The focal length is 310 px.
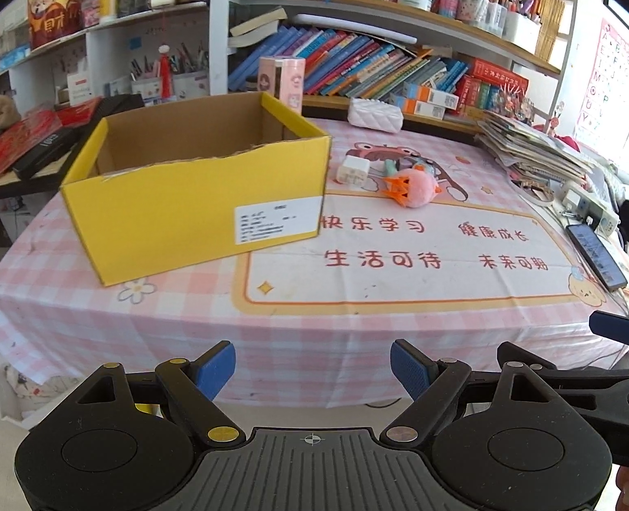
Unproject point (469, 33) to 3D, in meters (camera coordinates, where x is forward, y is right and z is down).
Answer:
(0.539, 0.386, -0.565)

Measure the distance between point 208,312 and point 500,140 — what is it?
679 mm

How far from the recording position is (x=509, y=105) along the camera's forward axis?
26.19 inches

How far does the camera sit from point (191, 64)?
736 mm

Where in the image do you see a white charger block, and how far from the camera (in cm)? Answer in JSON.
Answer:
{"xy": [353, 169], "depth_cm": 42.4}

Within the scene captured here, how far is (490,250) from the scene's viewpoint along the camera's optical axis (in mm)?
362

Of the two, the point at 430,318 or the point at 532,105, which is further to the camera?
the point at 532,105

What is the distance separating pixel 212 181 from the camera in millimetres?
239

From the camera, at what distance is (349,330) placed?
0.831 ft

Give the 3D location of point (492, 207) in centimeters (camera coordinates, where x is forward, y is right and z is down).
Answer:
(45.9, 30.8, -8.7)

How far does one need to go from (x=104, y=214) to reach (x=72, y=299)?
10.8cm

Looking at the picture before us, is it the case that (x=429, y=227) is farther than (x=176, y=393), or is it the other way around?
(x=429, y=227)

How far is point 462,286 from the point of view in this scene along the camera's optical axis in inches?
12.00

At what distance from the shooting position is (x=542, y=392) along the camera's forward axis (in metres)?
0.065

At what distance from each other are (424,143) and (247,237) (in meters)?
0.547

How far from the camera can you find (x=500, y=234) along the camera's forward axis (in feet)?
1.304

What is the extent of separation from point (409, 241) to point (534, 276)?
0.189 meters

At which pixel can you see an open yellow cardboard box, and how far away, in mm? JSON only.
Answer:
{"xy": [198, 202], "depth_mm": 246}

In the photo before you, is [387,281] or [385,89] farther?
[385,89]
